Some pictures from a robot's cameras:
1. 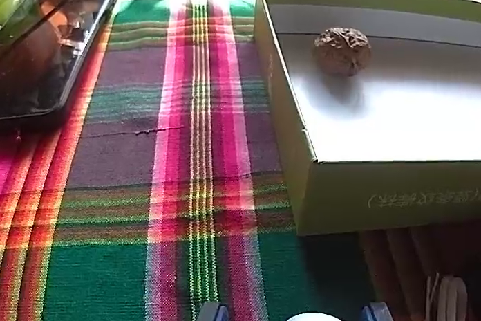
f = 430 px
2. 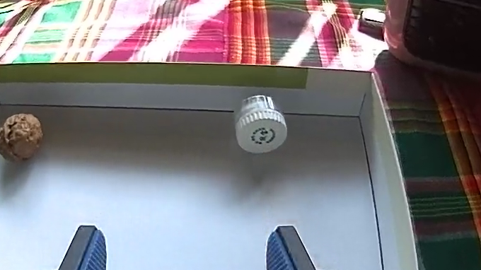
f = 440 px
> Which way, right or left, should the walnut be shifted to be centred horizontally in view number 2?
right
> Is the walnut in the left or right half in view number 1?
right
